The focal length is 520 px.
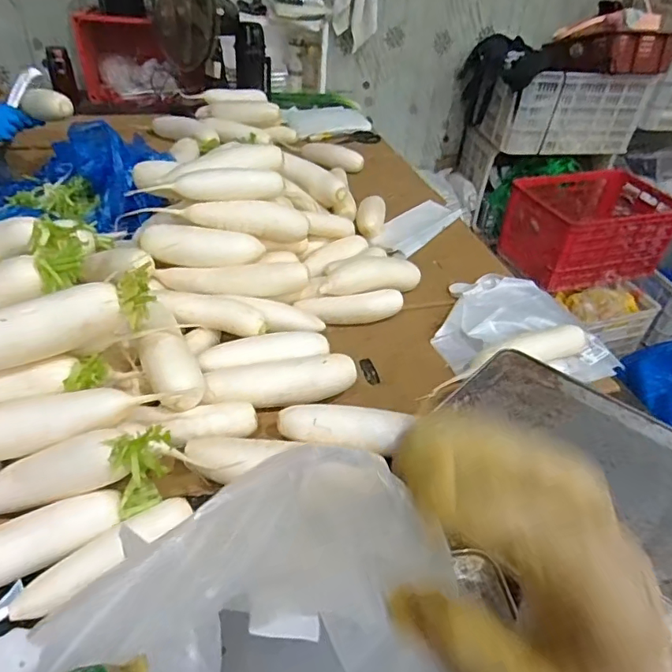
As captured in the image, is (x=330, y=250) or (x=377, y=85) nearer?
(x=330, y=250)

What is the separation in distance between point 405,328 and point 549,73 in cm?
124.7

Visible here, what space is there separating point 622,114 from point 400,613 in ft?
6.97

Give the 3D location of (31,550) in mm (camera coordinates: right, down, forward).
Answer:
(-345, 243, 584)

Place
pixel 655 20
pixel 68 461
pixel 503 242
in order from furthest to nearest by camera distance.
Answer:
pixel 503 242
pixel 655 20
pixel 68 461

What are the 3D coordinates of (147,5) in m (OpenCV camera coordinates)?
(-0.561, -0.981, 1.533)

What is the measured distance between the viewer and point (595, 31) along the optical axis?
163.5 centimetres

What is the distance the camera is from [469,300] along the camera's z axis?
101.0cm

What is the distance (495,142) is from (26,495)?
190.6 centimetres

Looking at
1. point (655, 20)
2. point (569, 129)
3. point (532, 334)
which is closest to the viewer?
point (532, 334)

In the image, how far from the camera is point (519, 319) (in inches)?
38.33

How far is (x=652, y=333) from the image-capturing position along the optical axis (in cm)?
213.2

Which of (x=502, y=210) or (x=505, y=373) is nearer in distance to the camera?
(x=505, y=373)

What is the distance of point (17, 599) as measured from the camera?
22.00 inches

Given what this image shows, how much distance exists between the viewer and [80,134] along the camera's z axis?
41.32 inches

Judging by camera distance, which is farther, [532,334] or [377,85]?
[377,85]

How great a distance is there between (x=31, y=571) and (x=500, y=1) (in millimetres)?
2046

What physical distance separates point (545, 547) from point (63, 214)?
1.19m

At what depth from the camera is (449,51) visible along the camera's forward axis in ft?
6.20

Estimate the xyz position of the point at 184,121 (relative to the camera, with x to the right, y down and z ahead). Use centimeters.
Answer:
(-42.2, -59.8, 144.1)

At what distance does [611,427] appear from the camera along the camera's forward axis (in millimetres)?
659

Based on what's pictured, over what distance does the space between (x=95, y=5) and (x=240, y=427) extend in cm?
151.8

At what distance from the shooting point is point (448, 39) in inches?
73.05
